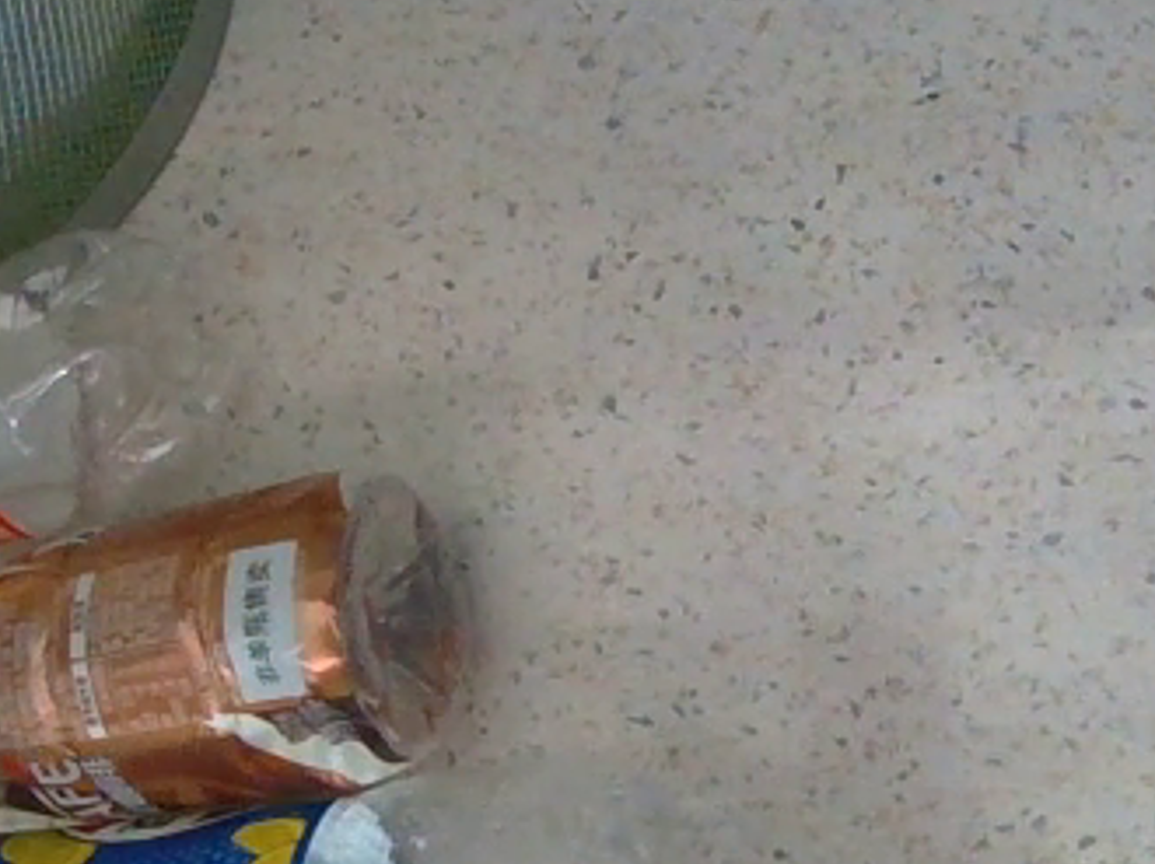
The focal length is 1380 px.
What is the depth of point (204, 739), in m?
0.249
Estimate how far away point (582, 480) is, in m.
0.305
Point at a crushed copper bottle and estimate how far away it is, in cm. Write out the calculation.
Location: (264, 645)
Endpoints: (65, 548), (135, 818)
Apparent size = √((135 − 65)² + (818 − 548)²) = 279 px
Actual size ≈ 5.3 cm
Distance = focal length × actual size ÷ apparent size = 1380 × 5.3 ÷ 279 = 26.2 cm
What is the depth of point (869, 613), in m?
0.286
